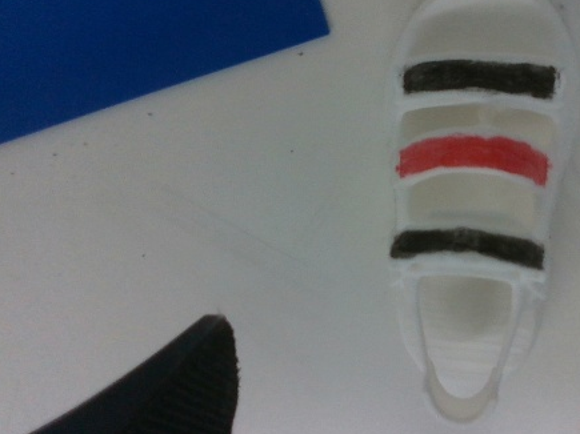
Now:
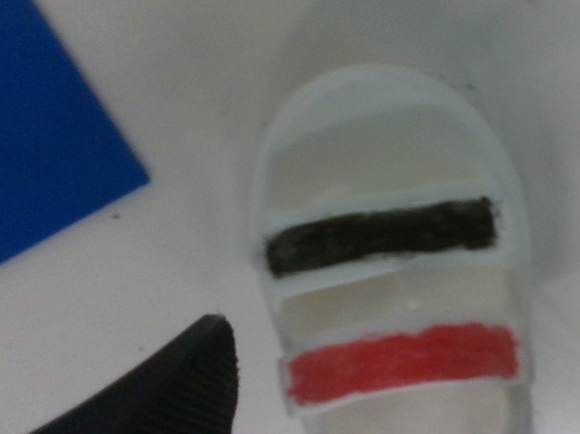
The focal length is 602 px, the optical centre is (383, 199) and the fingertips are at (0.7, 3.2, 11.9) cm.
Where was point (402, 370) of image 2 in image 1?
[473, 157]
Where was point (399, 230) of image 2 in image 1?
[491, 75]
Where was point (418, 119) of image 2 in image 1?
[521, 14]
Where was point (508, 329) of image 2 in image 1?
[546, 156]
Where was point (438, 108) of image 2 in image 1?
[535, 8]
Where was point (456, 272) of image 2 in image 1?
[521, 113]
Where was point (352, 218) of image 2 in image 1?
[464, 63]
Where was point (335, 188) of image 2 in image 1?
[456, 45]
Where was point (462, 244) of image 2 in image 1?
[530, 92]
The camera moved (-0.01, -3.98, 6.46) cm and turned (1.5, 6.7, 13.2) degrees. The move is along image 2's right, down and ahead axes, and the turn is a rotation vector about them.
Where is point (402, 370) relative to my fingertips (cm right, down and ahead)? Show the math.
Same point in image 1: (473, 157)
Lens distortion: small
With the camera's turn undone = (473, 157) rotated by (-1.5, -6.7, -13.2) degrees = (392, 162)
Disparity in y = 162 − 370 = -208 px
Pixels from centre = 162 − 199 = -37 px
Depth = (focal length × move down − pixels from centre × move ahead) ÷ disparity = (602 × (-3.98) − (-37) × 6.46) ÷ (-208) = (-2395.96 − (-239.02)) ÷ (-208) = -2156.94 ÷ (-208) = 10.4 cm
Right of the camera = (x − centre x) × depth ÷ focal length = (402 − 383) × 10.4 ÷ 602 = 0.3 cm
Down from the camera = (y − centre y) × depth ÷ focal length = (370 − 199) × 10.4 ÷ 602 = 3.0 cm
From the fingertips = (right, down, depth) − fingertips = (0.3, 3.0, 10.4) − (0.7, 3.2, 11.9) = (-0.4, -0.2, -1.5) cm
Between the fingers? yes
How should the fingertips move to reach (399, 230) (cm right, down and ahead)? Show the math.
Same point in image 1: (491, 75)
Lens distortion: small
With the camera's turn undone = (491, 75) rotated by (-1.5, -6.7, -13.2) degrees = (391, 80)
Disparity in y = 80 − 230 = -150 px
Pixels from centre = 80 − 199 = -119 px
Depth = (focal length × move down − pixels from centre × move ahead) ÷ disparity = (602 × (-3.98) − (-119) × 6.46) ÷ (-150) = (-2395.96 − (-768.74)) ÷ (-150) = -1627.22 ÷ (-150) = 10.8 cm
Right of the camera = (x − centre x) × depth ÷ focal length = (399 − 383) × 10.8 ÷ 602 = 0.3 cm
Down from the camera = (y − centre y) × depth ÷ focal length = (230 − 199) × 10.8 ÷ 602 = 0.6 cm
From the fingertips = (right, down, depth) − fingertips = (0.3, 0.6, 10.8) − (0.7, 3.2, 11.9) = (-0.4, -2.6, -1.1) cm
Between the fingers? no
